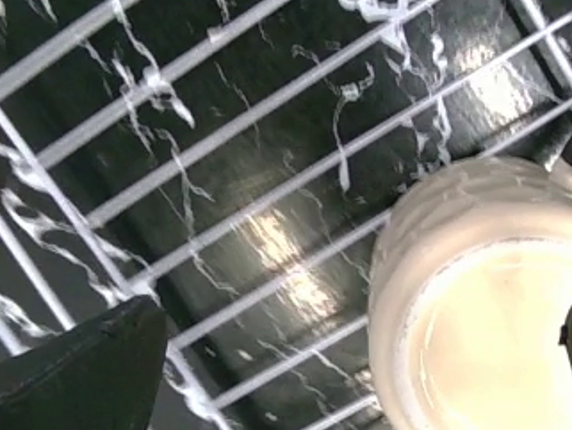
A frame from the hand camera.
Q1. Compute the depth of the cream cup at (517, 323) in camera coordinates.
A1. ~17 centimeters.

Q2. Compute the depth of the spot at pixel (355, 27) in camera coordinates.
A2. ~27 centimeters.

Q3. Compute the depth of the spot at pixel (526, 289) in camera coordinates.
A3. ~17 centimeters.

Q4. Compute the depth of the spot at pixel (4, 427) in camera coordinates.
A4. ~9 centimeters.

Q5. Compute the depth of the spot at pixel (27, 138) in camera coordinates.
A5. ~30 centimeters.

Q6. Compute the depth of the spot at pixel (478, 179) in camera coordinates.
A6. ~21 centimeters.

